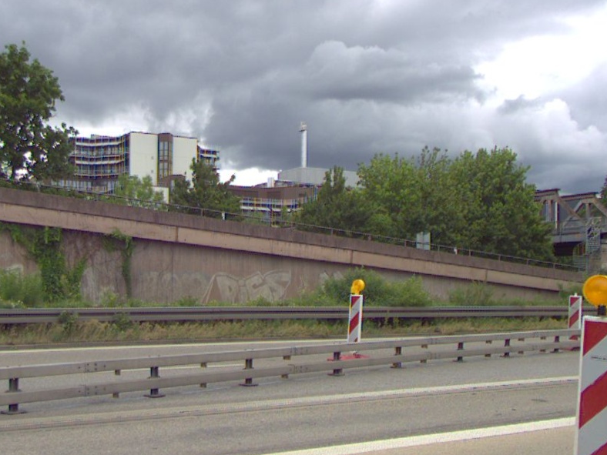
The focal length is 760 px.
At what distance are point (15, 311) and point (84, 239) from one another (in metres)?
14.2

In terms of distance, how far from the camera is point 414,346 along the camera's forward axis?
56.7ft

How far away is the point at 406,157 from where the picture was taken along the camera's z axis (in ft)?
247

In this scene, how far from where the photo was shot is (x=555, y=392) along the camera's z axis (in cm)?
1092

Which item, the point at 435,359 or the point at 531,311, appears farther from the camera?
the point at 531,311

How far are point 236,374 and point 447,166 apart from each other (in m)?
58.2

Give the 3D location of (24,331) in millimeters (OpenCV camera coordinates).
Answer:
(-5907, 2112, 15272)

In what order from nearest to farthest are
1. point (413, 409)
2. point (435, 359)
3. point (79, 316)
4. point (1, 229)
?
point (413, 409)
point (435, 359)
point (79, 316)
point (1, 229)

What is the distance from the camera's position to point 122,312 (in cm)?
1713

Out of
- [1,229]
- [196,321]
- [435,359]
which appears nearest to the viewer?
[435,359]

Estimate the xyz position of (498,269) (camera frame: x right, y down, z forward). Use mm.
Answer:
(10738, 2389, 45748)

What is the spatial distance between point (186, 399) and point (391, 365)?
18.0ft

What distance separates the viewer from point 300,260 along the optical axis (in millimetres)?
36871

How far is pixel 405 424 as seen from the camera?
7.86m

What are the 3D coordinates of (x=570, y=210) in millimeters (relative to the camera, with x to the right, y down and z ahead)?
(25505, -1383, 81093)

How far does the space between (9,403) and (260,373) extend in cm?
454

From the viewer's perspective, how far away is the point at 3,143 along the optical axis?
37.5m

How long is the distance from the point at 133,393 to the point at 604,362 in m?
5.66

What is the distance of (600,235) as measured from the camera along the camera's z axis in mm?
74143

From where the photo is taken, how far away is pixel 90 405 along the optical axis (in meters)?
8.41

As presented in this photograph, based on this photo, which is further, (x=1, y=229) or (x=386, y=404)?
(x=1, y=229)

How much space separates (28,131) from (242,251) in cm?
1512

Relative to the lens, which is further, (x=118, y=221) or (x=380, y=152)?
(x=380, y=152)
